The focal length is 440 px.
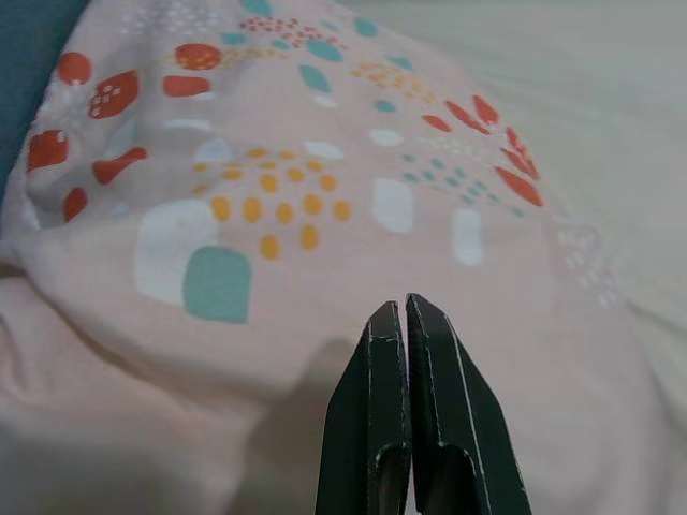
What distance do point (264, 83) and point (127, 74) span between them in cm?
9.2

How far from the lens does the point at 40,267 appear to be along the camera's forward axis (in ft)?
0.439

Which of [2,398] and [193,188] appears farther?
[193,188]

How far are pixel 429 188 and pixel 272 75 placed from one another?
0.119 m

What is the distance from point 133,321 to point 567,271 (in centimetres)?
19.0

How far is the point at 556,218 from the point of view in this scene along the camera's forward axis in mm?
245

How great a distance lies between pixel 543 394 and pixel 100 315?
15.5cm

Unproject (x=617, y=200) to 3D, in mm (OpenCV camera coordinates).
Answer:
(279, -60, 450)

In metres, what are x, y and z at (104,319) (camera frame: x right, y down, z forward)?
(-0.073, 0.018, 0.131)

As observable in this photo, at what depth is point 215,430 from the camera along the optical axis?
0.131 meters

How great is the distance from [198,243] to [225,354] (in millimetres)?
42

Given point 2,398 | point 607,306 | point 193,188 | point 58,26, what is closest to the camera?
point 2,398

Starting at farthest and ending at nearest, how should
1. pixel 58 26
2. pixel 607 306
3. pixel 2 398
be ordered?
1. pixel 58 26
2. pixel 607 306
3. pixel 2 398

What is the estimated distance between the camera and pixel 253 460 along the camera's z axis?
131mm

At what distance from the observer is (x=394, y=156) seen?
0.723ft

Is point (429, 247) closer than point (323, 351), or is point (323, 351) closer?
point (323, 351)

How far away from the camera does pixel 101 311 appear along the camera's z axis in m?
0.132

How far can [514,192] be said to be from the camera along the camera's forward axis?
0.793ft

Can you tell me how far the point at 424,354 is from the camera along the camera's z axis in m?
0.084

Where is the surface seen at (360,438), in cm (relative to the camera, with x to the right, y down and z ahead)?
(0.2, 3.0, 7.2)

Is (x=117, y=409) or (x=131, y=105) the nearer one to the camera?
(x=117, y=409)

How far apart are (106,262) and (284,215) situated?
0.205 feet

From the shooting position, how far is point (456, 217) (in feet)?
0.656
